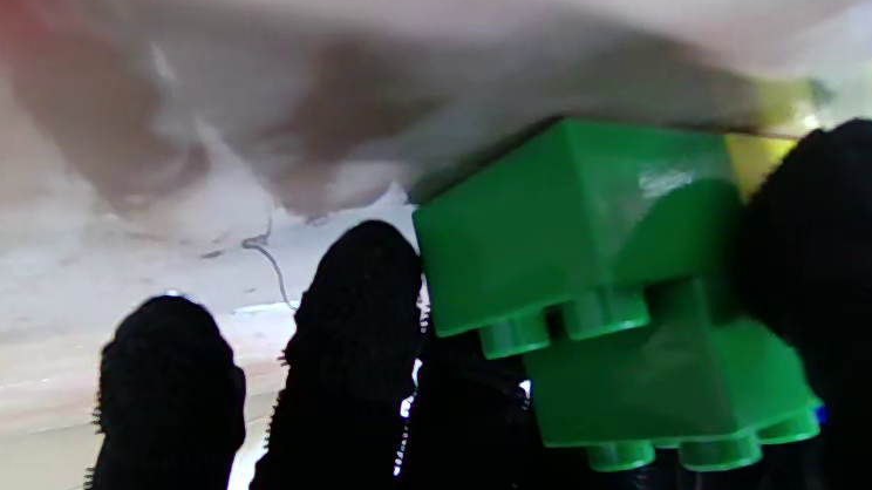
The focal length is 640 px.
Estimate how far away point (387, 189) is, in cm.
8.2
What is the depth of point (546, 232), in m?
0.074
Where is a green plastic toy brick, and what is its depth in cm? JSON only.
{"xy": [573, 240], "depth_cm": 7.2}
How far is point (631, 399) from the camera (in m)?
0.082
